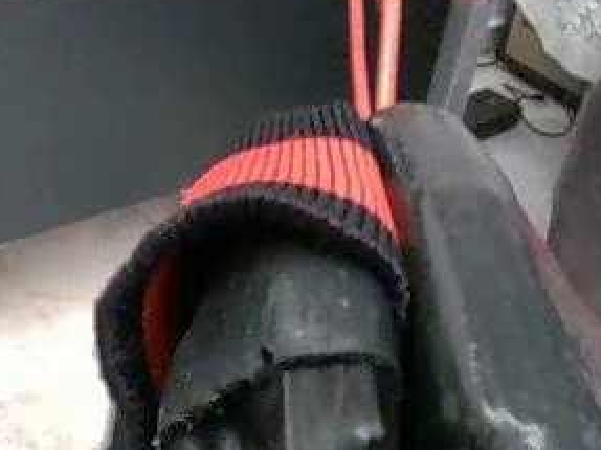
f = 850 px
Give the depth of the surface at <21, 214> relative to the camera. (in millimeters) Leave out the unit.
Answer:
997
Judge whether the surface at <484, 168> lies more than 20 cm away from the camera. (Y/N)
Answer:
N
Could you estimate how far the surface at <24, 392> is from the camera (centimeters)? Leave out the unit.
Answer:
110.6
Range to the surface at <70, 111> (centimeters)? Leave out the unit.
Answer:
95.4
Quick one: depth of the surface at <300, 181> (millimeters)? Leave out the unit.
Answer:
65
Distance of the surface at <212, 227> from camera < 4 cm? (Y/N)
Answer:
N
